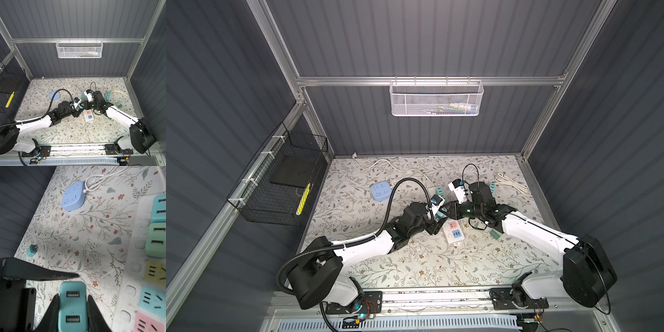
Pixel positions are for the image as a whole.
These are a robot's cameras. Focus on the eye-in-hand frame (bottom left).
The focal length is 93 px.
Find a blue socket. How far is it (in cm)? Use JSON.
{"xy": [153, 301], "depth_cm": 14.7}
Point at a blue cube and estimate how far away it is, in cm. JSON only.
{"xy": [73, 195], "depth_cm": 35.1}
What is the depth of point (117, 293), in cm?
20.6
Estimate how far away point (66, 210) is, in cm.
39.0
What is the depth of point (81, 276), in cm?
27.3
